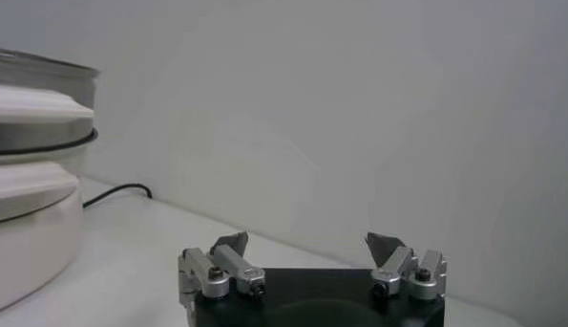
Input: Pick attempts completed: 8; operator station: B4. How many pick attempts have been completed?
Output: 8 pick attempts.
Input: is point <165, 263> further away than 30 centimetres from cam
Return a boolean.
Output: True
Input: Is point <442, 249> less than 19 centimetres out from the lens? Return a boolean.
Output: False
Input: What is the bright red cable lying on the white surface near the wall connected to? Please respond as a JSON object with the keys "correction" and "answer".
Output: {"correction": "The cable is black, not bright red.", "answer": "What it connects to cannot be confirmed from this view."}
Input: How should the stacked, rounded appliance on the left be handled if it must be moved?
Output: It should be kept upright and supported from its base so that the stacked sections do not separate.
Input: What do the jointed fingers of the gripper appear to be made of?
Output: They appear to be made largely of silver-coloured metal, with darker tips.
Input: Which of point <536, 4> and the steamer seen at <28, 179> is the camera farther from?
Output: Point <536, 4>
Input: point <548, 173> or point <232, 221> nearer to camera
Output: Point <548, 173>
